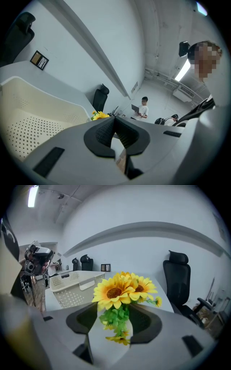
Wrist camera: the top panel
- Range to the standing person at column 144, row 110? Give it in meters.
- It's about 1.565 m away.
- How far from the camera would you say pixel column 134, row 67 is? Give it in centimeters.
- Around 155.9 cm.
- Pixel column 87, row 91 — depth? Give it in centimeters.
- It's 100.5 cm away.
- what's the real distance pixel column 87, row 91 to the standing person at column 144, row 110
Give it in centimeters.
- approx 170.3 cm
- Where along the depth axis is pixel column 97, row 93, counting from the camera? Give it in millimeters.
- That's 967 mm.
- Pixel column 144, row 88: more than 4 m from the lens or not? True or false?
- False.
